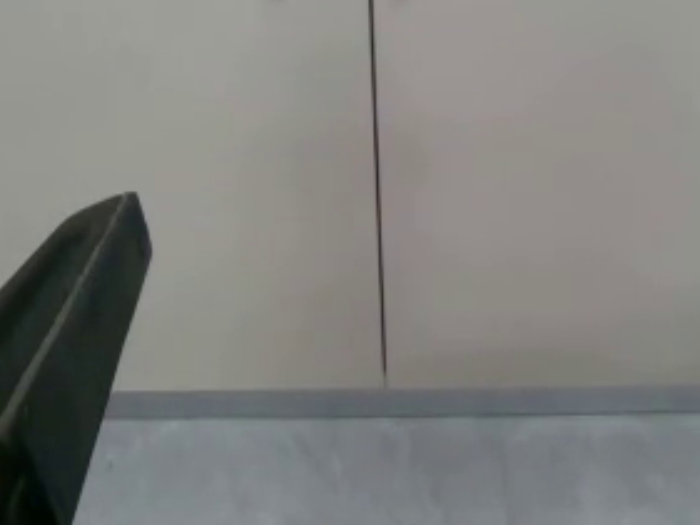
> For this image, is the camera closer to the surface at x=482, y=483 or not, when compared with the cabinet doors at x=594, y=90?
No
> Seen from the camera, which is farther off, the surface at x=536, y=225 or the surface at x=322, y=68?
surface at x=536, y=225
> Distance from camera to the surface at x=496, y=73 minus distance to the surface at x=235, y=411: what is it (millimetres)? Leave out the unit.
-334
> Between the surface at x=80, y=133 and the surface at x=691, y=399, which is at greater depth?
surface at x=691, y=399
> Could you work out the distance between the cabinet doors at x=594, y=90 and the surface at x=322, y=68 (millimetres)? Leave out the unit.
199
